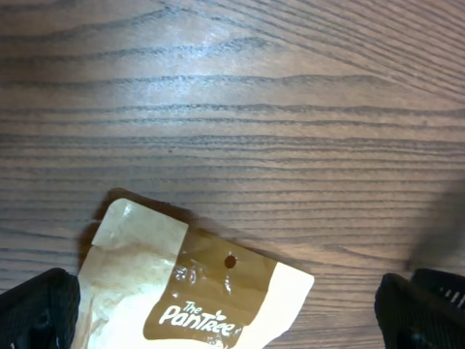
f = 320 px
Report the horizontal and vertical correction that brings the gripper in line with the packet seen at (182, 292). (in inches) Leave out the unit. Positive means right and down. -0.9, 2.4
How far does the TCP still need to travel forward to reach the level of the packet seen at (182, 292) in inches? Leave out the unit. 2.2
